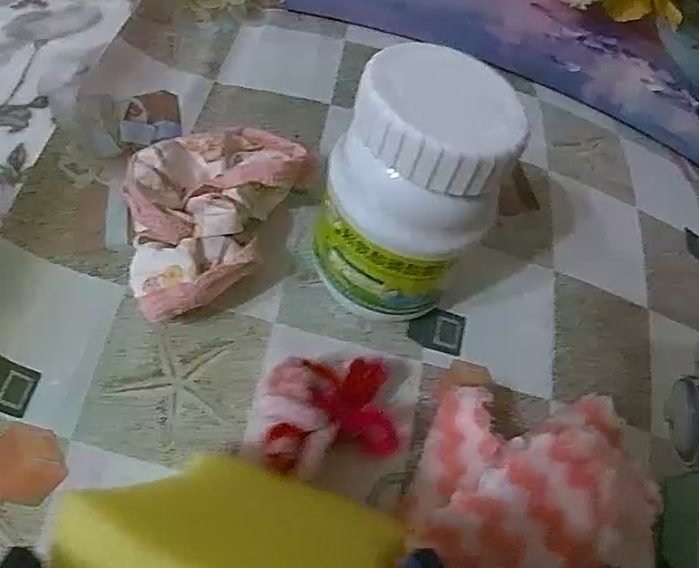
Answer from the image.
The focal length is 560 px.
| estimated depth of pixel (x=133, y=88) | 10 inches |
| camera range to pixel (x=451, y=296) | 9 inches |
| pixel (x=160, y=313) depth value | 8 inches |
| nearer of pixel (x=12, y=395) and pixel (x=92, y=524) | pixel (x=92, y=524) |
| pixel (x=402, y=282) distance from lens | 8 inches |
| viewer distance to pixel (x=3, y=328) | 7 inches |
